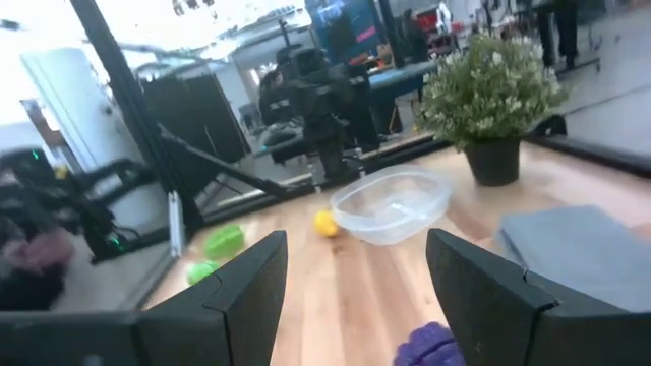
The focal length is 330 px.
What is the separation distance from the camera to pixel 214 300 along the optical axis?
62 mm

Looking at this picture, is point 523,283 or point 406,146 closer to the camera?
point 523,283

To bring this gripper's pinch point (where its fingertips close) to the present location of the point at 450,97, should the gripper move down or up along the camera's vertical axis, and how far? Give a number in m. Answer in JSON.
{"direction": "up", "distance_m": 0.138}

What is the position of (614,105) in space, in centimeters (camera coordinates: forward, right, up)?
(277.4, 243.4, 67.5)

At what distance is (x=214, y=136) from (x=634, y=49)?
16.054 ft

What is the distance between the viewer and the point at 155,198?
85.9 cm

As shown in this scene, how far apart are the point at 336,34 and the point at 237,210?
78.7 centimetres

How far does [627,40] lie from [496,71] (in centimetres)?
475.9

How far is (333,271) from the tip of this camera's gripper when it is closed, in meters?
0.352

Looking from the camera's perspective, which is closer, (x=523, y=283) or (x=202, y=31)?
(x=523, y=283)

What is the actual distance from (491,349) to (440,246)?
0.096ft

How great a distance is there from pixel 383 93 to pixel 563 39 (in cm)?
378.1

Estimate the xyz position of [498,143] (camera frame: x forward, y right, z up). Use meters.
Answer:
(0.469, 0.244, 0.059)

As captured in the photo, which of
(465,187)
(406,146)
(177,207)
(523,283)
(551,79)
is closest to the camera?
(523,283)

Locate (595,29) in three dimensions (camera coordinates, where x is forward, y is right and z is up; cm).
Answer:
(382.5, 312.9, 180.9)

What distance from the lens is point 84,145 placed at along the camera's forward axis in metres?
3.591

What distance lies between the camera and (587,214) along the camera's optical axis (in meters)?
0.346

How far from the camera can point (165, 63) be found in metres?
3.776

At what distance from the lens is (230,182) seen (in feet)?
2.592

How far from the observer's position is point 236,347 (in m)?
0.063

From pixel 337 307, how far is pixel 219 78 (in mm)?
4113

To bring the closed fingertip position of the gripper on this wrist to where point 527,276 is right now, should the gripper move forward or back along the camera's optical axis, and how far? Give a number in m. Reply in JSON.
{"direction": "back", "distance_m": 0.038}

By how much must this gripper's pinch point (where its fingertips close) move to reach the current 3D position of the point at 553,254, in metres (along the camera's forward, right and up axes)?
(0.199, 0.202, -0.047)

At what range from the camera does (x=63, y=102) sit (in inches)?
136.29

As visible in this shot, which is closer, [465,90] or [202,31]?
[465,90]

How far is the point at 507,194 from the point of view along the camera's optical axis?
47.8cm

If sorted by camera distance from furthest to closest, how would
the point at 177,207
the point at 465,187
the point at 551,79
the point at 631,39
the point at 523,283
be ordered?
the point at 631,39 → the point at 177,207 → the point at 465,187 → the point at 551,79 → the point at 523,283
